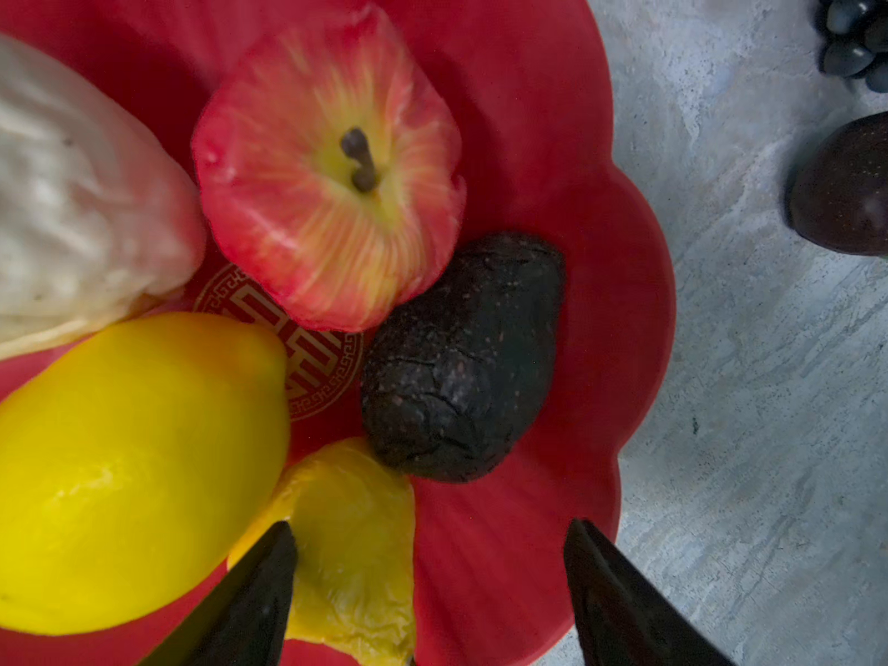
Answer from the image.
Prompt: Suppose an object were set at the exact midpoint of the dark round fruit @ (846, 59) and the lemon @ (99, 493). Would it show up left of the dark round fruit @ (846, 59) in the image?
Response: yes

Prompt: If I want to set a napkin beside the dark round fruit @ (846, 59) on the side facing the lemon, which side of the dark round fruit @ (846, 59) is that in the image, left or right?
Response: left

Prompt: Pulled directly away from the camera, would the lemon lead the way ahead of the dark round fruit @ (846, 59)?
Response: no

Prompt: Of the statements the dark round fruit @ (846, 59) is nearer or the lemon is nearer, regarding closeness to the lens, which one holds?
Response: the lemon is nearer

